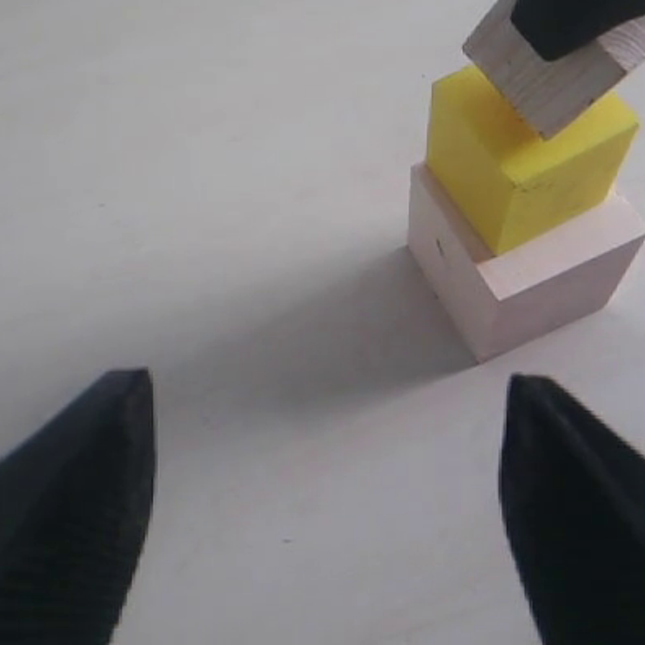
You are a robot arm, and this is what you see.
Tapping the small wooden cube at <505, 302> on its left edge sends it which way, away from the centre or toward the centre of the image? away from the centre
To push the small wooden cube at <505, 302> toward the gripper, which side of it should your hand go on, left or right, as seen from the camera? right
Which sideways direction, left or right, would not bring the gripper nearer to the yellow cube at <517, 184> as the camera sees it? left
